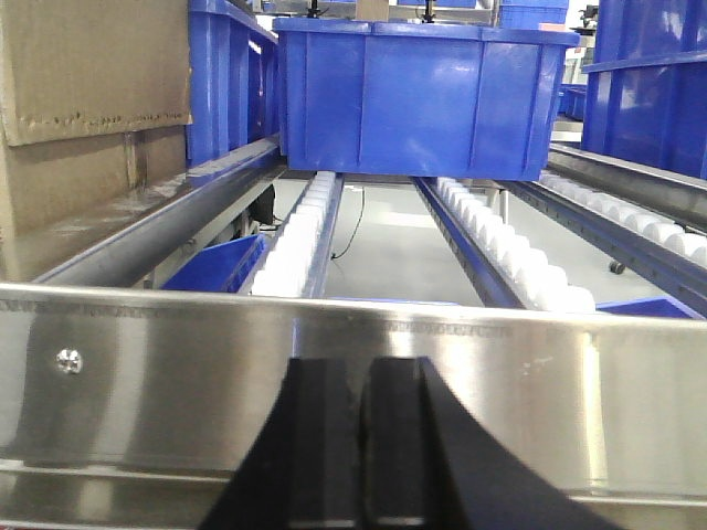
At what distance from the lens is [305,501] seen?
7.1 cm

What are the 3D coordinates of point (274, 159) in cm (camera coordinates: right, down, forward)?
(-10.2, -11.2, 70.2)

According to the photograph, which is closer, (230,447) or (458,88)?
(230,447)

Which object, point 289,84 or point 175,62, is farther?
point 289,84

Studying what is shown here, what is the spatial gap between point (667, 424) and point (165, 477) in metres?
0.187

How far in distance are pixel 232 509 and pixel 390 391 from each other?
0.038 metres

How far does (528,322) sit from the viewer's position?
0.673ft

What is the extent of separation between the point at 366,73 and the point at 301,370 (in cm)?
57.7

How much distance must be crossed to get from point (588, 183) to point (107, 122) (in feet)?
2.118

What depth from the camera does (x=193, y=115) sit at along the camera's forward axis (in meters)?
0.548

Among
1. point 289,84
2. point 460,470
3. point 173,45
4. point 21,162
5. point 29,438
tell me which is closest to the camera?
point 460,470

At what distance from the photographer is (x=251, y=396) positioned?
20.3 cm

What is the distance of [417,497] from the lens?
0.253ft

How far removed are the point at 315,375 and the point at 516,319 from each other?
0.122m

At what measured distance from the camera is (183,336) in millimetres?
203

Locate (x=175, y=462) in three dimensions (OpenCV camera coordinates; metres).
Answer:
(-0.066, 0.079, 0.202)

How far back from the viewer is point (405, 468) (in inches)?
3.24

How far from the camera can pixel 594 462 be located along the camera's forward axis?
207 millimetres

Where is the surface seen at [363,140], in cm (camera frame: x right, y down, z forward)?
(1.3, -13.0, 66.8)

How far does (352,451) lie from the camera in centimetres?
8.2

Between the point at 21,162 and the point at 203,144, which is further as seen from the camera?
the point at 203,144

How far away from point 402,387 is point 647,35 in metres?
0.904

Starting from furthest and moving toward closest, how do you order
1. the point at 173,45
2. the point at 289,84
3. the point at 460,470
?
the point at 289,84
the point at 173,45
the point at 460,470
